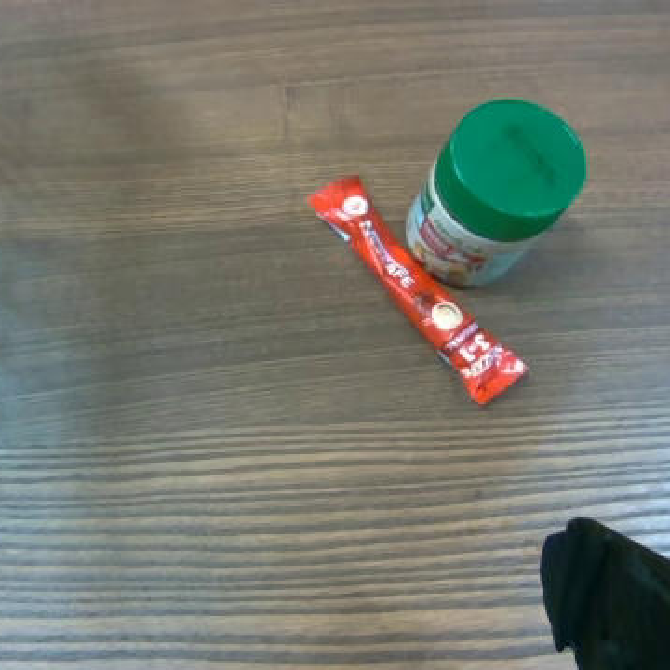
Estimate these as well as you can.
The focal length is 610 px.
How wide is the green cap where the fingers would close on it? Answer in inches.
Around 3 in.
please estimate depth for the green cap
Answer in inches.
Around 11 in.
